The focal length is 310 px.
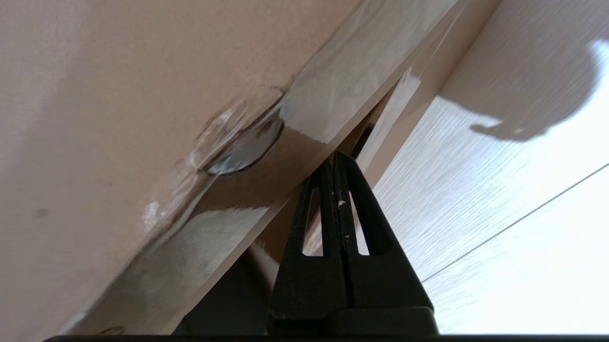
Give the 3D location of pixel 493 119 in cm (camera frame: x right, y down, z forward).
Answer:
(15.8, -4.4, 25.6)

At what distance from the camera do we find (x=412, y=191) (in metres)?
0.331

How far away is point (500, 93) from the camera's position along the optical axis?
24.4cm

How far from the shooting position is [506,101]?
244mm

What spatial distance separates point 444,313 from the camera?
366mm

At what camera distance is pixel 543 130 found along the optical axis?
23.5 cm

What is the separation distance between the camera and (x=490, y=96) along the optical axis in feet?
0.819

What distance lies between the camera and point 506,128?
25.3 cm

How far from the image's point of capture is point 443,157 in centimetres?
29.5

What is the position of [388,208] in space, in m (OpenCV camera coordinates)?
(0.097, 0.042, 0.358)

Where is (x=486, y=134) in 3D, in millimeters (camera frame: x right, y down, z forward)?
(157, -33, 264)

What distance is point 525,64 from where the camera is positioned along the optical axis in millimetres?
225
